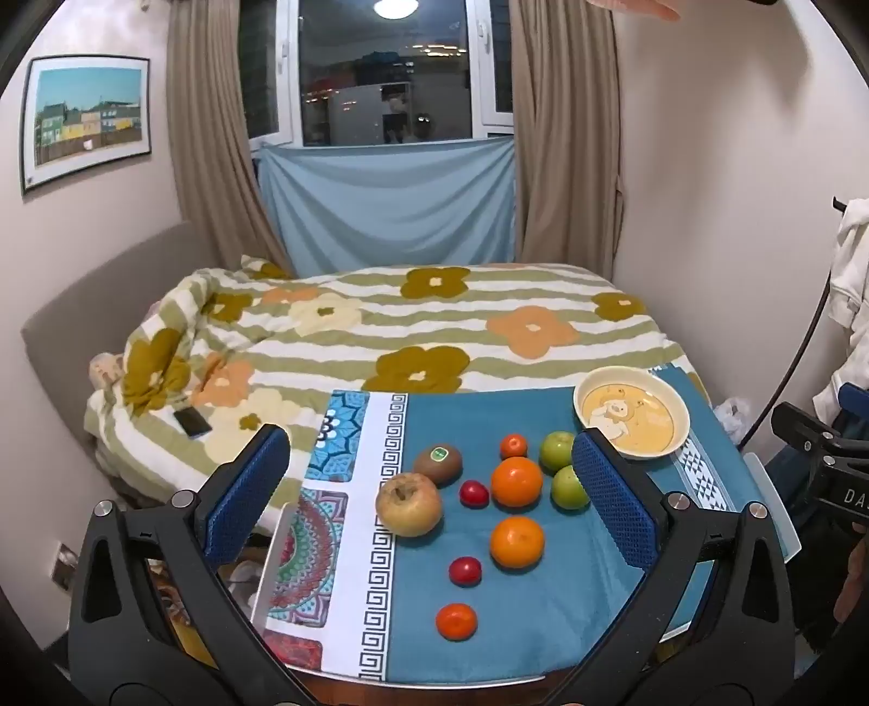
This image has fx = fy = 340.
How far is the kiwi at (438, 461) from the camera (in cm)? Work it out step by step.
Real size ≈ 5.5 cm
Edge pixels: (420, 451), (459, 473)
Size in pixels = √((459 - 420)² + (473 - 451)²) = 45 px
Distance from the camera = focal length · real size / size in pixels = 340 · 5.5 / 45 = 41.6 cm
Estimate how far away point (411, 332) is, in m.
1.049
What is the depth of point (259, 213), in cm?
145.5
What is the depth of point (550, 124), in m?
1.221
